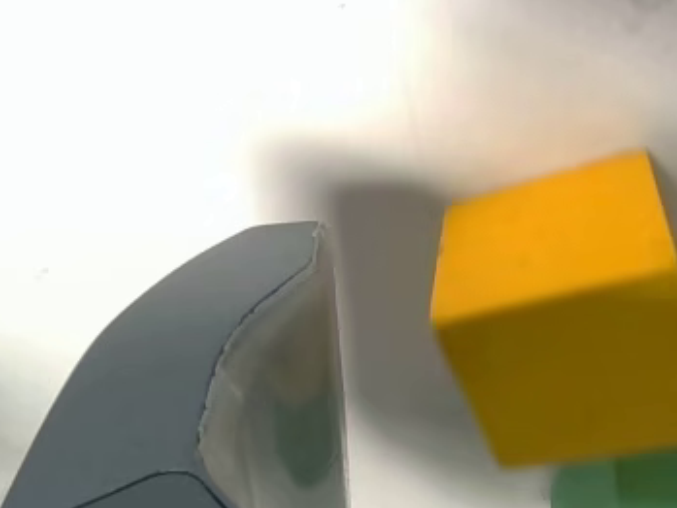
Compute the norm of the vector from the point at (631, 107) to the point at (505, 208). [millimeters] roughly 29 millimeters
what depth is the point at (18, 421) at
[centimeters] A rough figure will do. roughly 23 centimeters
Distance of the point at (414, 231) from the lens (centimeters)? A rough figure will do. roughly 17 centimeters
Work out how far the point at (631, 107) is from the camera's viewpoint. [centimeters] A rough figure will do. roughly 14 centimeters
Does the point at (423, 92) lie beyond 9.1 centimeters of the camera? yes
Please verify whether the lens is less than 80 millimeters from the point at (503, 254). no
